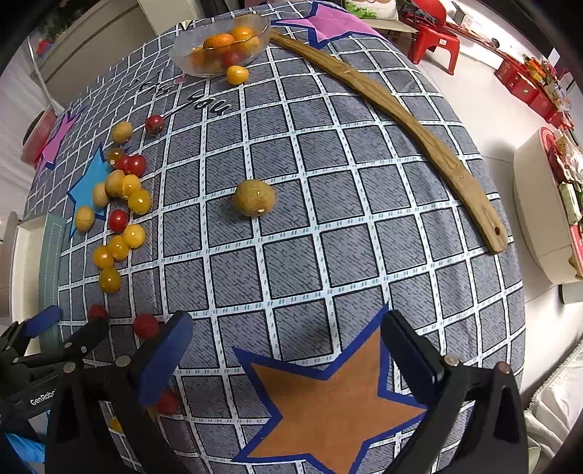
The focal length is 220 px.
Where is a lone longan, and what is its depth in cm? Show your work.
Location: (254, 198)
Edges: (235, 189), (273, 208)
Apparent size = sqrt((273 - 235)**2 + (208 - 189)**2) = 42 px
True size ~ 2.8 cm
Depth = focal length * true size / apparent size = 220 * 2.8 / 42 = 14.7 cm
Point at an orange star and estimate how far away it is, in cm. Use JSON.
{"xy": [328, 401], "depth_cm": 12.4}
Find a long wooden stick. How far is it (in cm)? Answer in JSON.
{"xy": [430, 145], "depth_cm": 14.7}
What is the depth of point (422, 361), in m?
0.065
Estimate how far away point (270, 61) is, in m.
0.196
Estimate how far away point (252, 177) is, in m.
0.162
